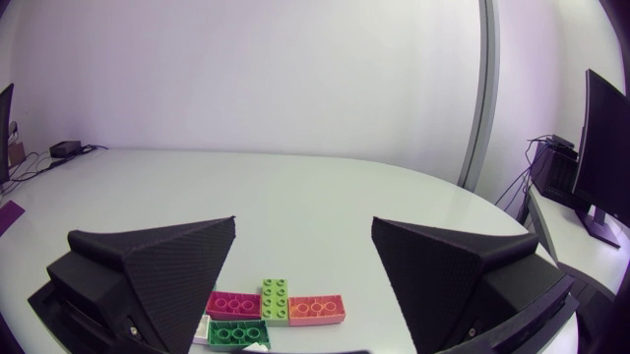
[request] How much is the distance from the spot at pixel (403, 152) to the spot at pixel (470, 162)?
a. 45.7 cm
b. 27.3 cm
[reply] b
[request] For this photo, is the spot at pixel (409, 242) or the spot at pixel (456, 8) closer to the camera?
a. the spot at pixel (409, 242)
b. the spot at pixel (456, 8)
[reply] a
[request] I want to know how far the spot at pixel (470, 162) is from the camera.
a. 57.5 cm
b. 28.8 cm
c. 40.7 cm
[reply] a
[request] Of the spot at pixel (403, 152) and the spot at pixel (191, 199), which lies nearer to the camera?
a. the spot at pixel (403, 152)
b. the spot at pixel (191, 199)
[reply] b
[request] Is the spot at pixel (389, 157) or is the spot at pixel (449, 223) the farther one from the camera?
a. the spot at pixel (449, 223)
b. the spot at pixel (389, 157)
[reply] b
